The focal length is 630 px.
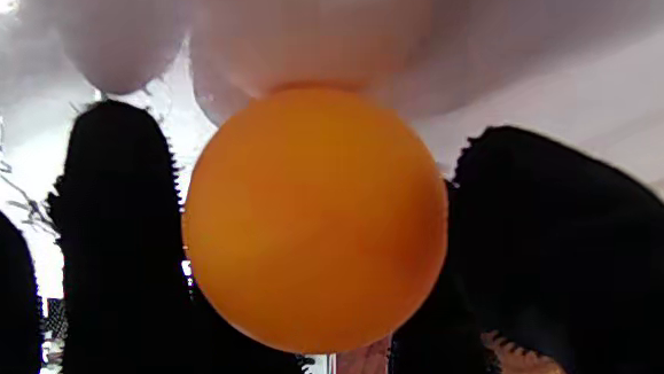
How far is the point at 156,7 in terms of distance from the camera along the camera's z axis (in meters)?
0.077

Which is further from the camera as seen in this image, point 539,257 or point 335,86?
point 335,86

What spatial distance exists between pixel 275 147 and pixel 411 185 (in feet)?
0.066

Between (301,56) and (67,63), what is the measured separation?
0.033 m

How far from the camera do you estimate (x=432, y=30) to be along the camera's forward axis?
0.279ft

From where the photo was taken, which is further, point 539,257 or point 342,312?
point 342,312

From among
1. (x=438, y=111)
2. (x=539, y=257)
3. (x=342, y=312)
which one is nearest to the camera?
(x=539, y=257)

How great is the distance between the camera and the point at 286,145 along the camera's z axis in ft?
0.297

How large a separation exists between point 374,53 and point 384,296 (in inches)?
1.35

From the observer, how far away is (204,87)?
9.8 cm

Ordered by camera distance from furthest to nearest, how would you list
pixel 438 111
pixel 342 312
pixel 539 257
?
pixel 438 111
pixel 342 312
pixel 539 257

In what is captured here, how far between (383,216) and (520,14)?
0.100 ft

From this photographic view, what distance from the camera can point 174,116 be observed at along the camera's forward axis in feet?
0.355

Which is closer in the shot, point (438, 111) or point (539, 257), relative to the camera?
point (539, 257)

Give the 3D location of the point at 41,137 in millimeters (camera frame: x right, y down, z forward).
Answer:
(-54, -9, 114)

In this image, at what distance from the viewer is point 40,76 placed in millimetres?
92

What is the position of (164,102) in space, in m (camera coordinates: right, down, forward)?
(-0.028, -0.014, 0.103)

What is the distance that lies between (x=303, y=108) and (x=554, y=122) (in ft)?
0.163

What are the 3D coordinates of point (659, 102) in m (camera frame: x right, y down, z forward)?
(0.054, -0.013, 0.110)

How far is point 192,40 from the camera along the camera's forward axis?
0.277 ft

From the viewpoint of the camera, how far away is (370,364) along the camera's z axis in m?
0.552

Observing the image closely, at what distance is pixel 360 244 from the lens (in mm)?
89

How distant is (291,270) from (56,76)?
4.5 cm
